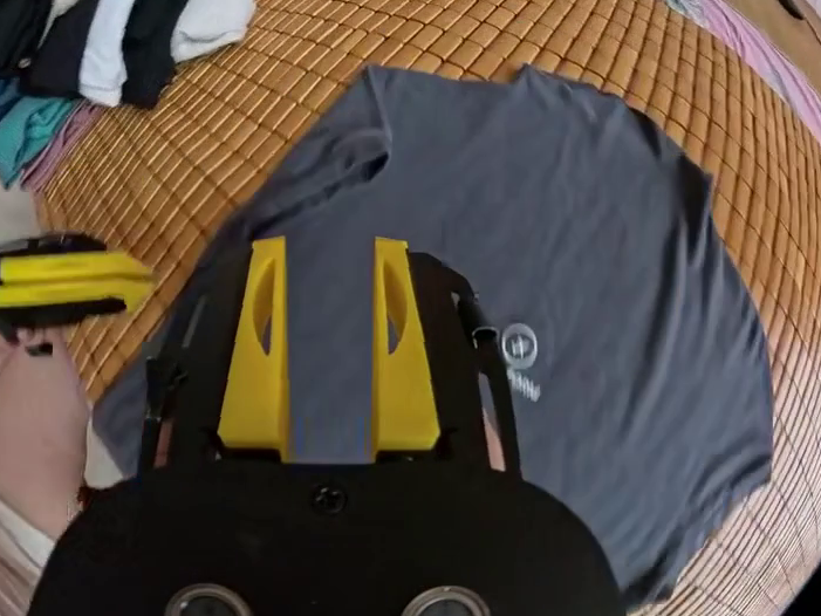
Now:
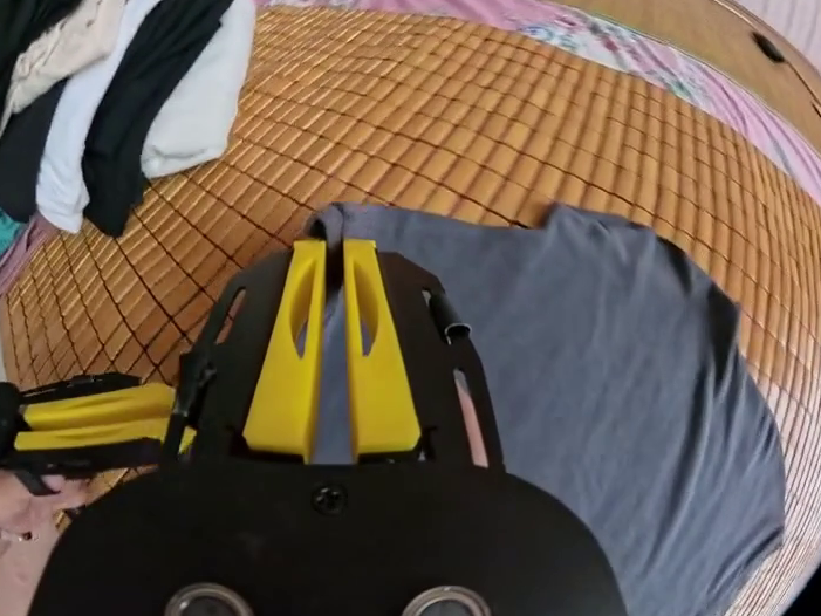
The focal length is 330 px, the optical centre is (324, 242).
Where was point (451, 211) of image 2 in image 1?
[435, 70]
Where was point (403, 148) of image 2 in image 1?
[397, 25]
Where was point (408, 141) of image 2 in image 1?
[402, 20]
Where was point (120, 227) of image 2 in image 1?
[152, 102]
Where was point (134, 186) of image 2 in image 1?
[164, 69]
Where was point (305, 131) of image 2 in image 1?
[313, 17]
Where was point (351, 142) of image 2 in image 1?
[353, 23]
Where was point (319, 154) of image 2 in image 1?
[324, 33]
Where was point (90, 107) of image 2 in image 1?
[129, 0]
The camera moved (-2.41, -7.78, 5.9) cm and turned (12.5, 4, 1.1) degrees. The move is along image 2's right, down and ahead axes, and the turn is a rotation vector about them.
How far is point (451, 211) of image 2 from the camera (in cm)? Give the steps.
In image 1: (435, 70)
Lens distortion: too large to triangulate
Depth ≈ 27.4 cm
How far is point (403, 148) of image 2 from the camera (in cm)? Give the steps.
In image 1: (397, 25)
Lens distortion: too large to triangulate
Depth ≈ 32.2 cm
